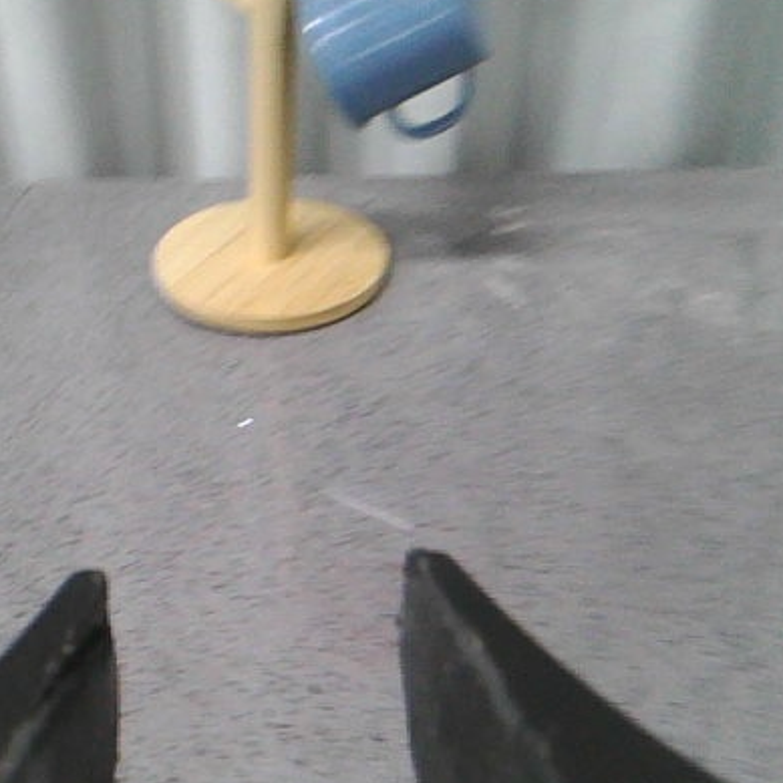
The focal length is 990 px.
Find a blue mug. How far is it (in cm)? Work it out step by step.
Location: (389, 21)
Endpoints: (325, 79), (477, 6)
Apparent size = √((477 − 325)² + (79 − 6)²) = 169 px
True size ≈ 7.1 cm
Depth = focal length × true size ÷ apparent size = 990 × 7.1 ÷ 169 = 41.6 cm
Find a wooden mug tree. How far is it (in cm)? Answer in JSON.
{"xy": [268, 262], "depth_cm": 52.7}
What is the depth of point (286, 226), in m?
0.521
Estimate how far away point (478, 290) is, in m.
0.519
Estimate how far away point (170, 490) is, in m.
0.402
